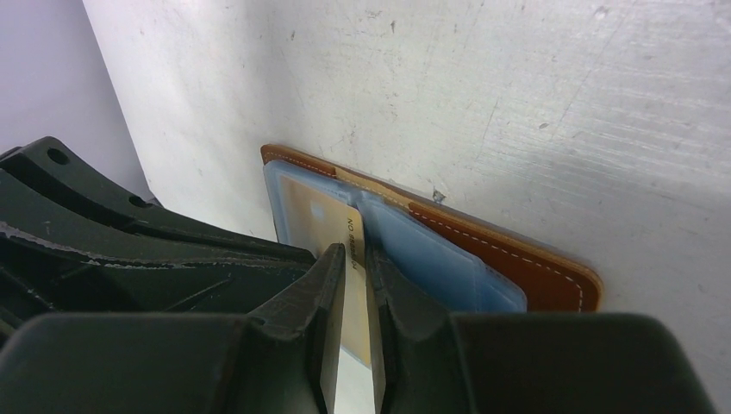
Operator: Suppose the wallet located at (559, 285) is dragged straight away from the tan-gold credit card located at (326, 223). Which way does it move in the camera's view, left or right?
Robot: Right.
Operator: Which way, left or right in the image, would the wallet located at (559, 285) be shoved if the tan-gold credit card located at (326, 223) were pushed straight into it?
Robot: Right.
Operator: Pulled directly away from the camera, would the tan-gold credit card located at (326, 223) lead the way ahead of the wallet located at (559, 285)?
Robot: Yes.
